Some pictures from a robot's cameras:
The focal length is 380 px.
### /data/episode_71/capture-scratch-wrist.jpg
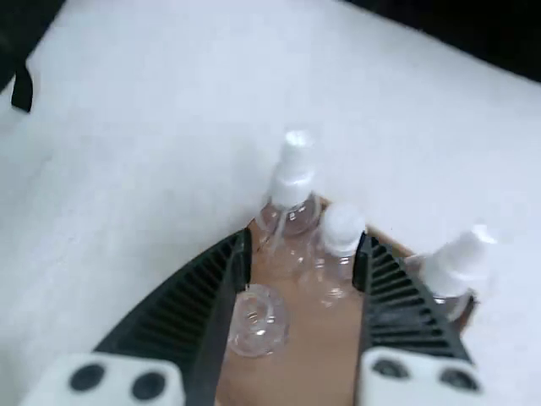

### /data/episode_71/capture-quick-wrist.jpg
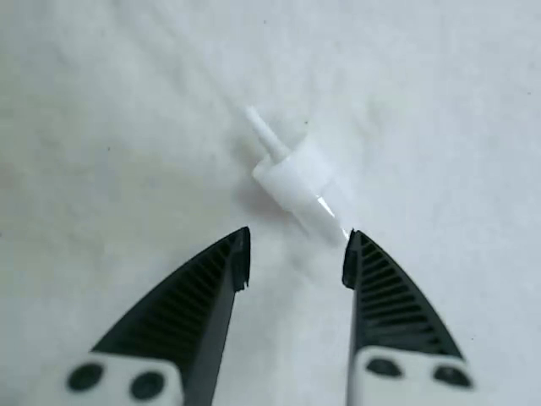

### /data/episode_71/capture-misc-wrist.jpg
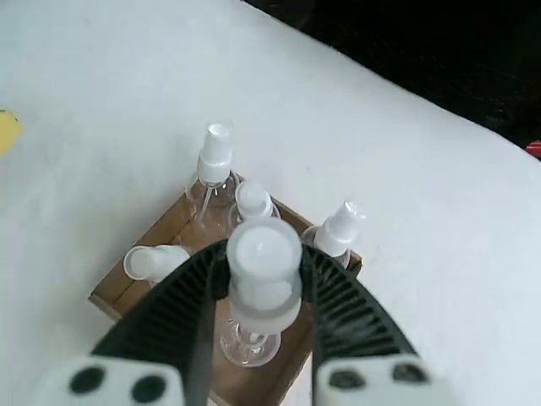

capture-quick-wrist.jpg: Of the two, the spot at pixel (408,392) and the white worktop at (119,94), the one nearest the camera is the spot at pixel (408,392).
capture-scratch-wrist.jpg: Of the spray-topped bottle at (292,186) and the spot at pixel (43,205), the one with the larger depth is the spot at pixel (43,205).
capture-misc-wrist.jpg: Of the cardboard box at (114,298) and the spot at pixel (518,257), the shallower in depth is the cardboard box at (114,298).
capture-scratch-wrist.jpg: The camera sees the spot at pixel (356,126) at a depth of 38.3 centimeters.
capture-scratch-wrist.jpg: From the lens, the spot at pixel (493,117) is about 38.2 centimeters away.
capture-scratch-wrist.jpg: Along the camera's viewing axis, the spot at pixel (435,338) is 8.5 centimeters out.
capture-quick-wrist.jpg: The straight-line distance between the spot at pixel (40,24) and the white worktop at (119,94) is 3.3 centimeters.
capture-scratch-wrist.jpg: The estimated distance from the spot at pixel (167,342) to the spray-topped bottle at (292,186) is 12.4 centimeters.
